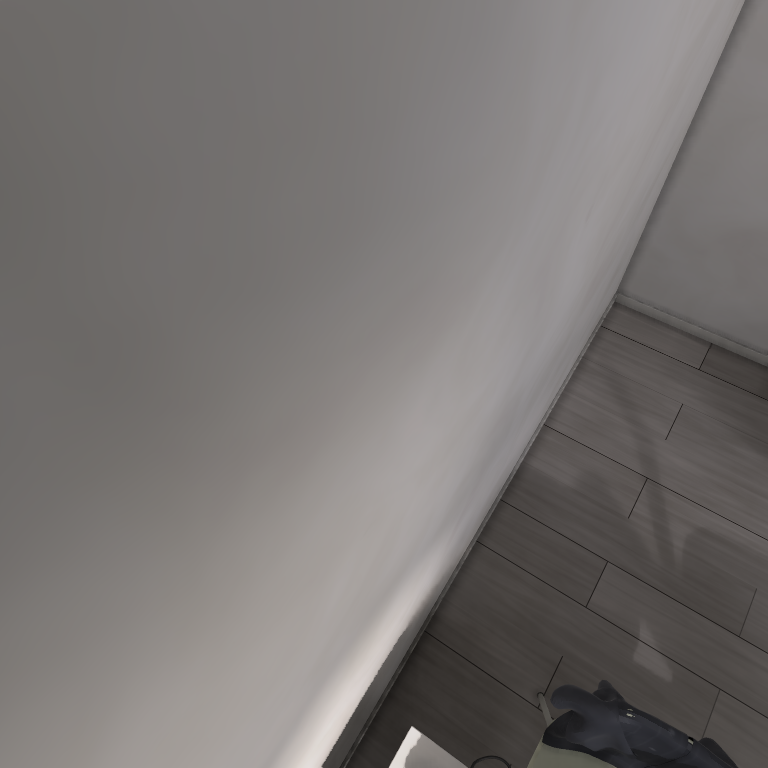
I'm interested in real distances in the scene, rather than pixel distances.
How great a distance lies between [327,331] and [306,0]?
0.601ft

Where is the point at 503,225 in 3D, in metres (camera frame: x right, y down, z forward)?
(0.120, -0.159, 0.596)

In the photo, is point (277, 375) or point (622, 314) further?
point (622, 314)

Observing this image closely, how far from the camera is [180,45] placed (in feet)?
0.611

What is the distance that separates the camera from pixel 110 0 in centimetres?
16.1

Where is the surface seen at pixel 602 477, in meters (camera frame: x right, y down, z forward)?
(0.863, 0.369, 2.344)

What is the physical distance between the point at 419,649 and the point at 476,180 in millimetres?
1965

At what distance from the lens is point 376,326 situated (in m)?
0.433

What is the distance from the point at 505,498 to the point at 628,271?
1122 millimetres

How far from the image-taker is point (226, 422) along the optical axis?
12.43 inches

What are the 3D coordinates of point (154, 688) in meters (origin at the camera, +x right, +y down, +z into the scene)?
(-0.153, 0.203, 0.396)

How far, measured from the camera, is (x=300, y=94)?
245 millimetres

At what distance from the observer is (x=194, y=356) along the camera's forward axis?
0.872ft

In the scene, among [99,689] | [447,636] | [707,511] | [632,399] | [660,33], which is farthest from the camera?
[632,399]

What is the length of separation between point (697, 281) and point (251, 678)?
239.0 cm

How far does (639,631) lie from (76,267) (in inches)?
90.97

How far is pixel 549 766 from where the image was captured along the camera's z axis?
1.538 meters

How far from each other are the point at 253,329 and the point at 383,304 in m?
0.147

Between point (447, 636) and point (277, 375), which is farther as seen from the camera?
point (447, 636)

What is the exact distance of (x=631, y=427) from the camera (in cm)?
243.4

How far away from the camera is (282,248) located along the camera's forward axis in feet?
0.935

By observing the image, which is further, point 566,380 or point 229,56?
point 566,380

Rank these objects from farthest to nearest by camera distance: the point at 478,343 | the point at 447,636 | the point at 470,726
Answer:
1. the point at 447,636
2. the point at 470,726
3. the point at 478,343
